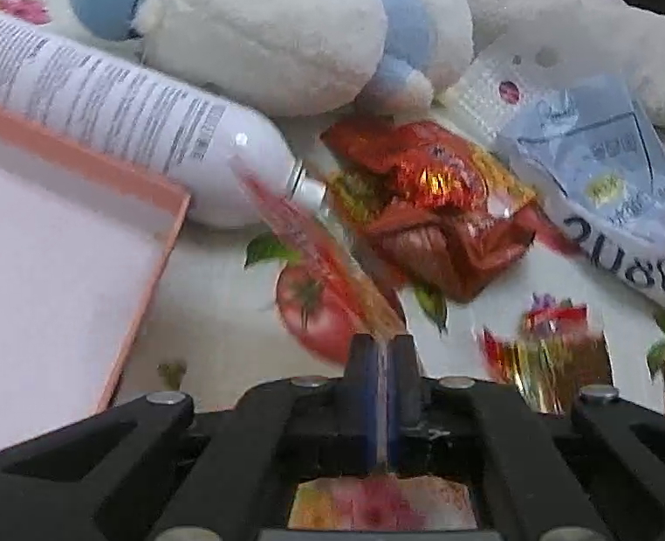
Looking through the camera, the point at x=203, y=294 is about 29.8 centimetres away.
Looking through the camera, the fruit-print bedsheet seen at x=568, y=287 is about 39.8 centimetres away.
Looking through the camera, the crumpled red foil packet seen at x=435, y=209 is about 35.2 centimetres away.
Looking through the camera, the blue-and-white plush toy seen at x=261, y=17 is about 29.6 centimetres away.
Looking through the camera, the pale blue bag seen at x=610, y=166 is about 46.5 centimetres away.
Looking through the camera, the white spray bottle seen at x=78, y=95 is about 27.4 centimetres away.
